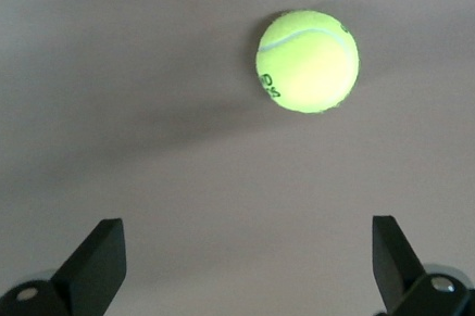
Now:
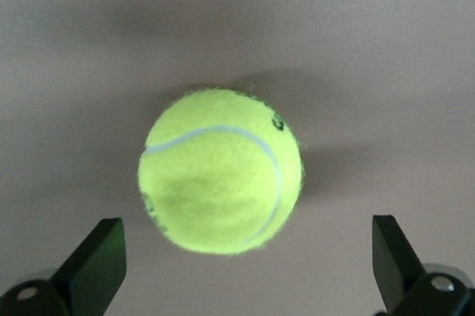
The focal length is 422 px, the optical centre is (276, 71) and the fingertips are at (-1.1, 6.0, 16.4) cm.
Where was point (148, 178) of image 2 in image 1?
[268, 63]
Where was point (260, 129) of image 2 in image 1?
[335, 31]
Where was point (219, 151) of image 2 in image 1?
[313, 43]
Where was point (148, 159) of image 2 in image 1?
[266, 52]
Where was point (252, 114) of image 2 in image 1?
[329, 22]
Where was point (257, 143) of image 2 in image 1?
[334, 38]
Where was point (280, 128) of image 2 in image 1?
[346, 31]
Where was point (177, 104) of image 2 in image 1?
[281, 19]
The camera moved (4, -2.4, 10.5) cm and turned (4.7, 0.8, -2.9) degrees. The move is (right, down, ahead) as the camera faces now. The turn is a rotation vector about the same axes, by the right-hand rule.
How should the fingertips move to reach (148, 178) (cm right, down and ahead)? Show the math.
Same point in image 1: (268, 63)
Lens distortion: small
Corrected for the turn = (268, 63) rotated by (-4.7, -0.8, 2.9) degrees = (262, 97)
Disparity in x = 262 - 148 = 114 px
Pixels from centre = 262 - 276 = -14 px
Depth = (focal length * move right - pixels from centre * move ahead) / disparity = (422 * 4 - (-14) * 10.5) / 114 = (1688 - (-147)) / 114 = 1835 / 114 = 16.1 cm
Right of the camera = (x - centre x) * depth / focal length = (148 - 276) * 16.1 / 422 = -4.9 cm
Down from the camera = (y - centre y) * depth / focal length = (178 - 71) * 16.1 / 422 = 4.1 cm
Offset = (right, down, depth) - fingertips = (-4.9, 4.1, 16.1) - (-1.1, 6.0, 16.4) = (-3.8, -1.9, -0.3) cm
Would closing now pinch that exact spot? no
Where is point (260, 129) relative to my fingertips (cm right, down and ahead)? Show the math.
Same point in image 1: (335, 31)
Lens distortion: small
Corrected for the turn = (335, 31) rotated by (-4.7, -0.8, 2.9) degrees = (330, 69)
Disparity in x = 330 - 260 = 70 px
Pixels from centre = 330 - 276 = 54 px
Depth = (focal length * move right - pixels from centre * move ahead) / disparity = (422 * 4 - 54 * 10.5) / 70 = (1688 - 567) / 70 = 1121 / 70 = 16.0 cm
Right of the camera = (x - centre x) * depth / focal length = (260 - 276) * 16.0 / 422 = -0.6 cm
Down from the camera = (y - centre y) * depth / focal length = (129 - 71) * 16.0 / 422 = 2.2 cm
Offset = (right, down, depth) - fingertips = (-0.6, 2.2, 16.0) - (-1.1, 6.0, 16.4) = (0.5, -3.8, -0.4) cm
Would closing now pinch that exact spot? no
